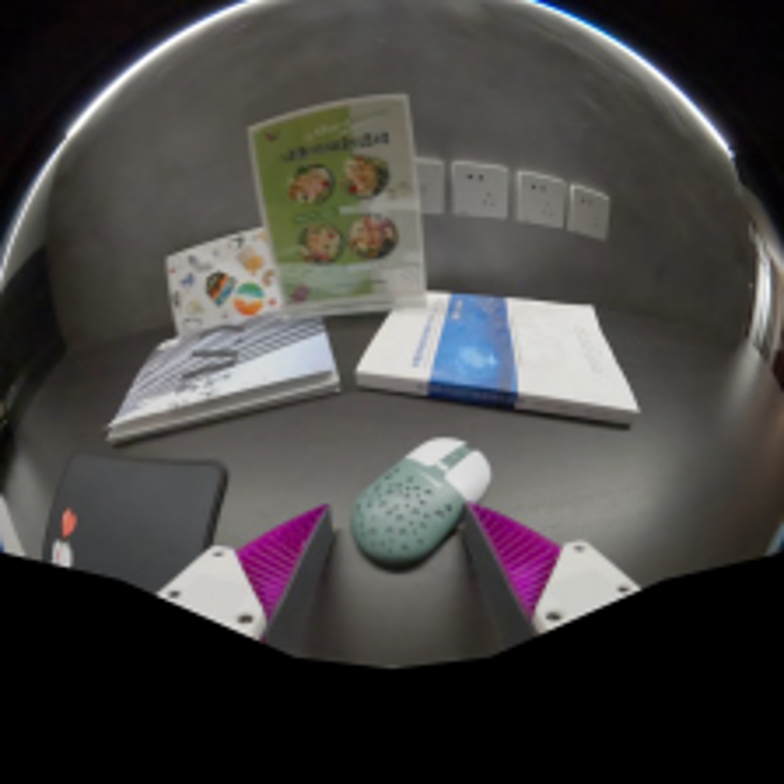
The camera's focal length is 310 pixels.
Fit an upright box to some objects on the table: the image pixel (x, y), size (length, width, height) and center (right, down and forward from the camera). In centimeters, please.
green and white mouse: [418, 502]; [10.1, 5.2, 3.5]; [2.1, 7.2, 19.0] cm

